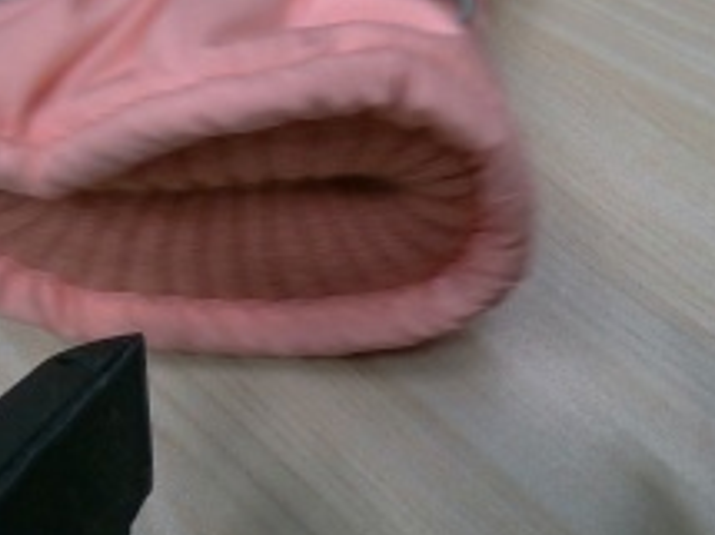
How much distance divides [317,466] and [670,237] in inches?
3.02

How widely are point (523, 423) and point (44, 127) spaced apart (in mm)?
84

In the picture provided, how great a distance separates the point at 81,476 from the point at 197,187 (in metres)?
0.05

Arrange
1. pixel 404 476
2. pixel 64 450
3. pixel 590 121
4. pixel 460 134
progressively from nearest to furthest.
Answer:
pixel 64 450 → pixel 460 134 → pixel 404 476 → pixel 590 121

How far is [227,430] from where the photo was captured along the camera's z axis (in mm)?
121

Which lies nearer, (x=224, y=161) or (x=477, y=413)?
(x=224, y=161)

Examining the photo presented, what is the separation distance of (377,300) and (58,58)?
58mm

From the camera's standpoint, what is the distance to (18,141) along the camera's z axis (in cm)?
9.4

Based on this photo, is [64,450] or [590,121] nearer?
[64,450]

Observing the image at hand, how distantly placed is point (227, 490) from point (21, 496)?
0.06 meters

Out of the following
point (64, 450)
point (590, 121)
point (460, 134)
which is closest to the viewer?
point (64, 450)

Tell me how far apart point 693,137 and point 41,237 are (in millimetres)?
122

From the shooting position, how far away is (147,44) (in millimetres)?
95

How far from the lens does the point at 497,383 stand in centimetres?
12.2

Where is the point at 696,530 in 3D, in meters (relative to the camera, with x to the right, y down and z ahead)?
(0.053, 0.041, 0.108)

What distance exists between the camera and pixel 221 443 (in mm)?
120

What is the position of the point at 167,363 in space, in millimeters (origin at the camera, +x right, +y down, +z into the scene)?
(-34, 17, 128)

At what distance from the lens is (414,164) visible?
98 mm

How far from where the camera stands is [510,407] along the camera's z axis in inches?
4.71

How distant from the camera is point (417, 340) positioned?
0.12 m

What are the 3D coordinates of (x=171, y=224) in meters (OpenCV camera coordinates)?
(-0.028, -0.006, 0.111)

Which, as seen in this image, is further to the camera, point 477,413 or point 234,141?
point 477,413

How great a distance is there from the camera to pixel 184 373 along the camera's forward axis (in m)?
0.13
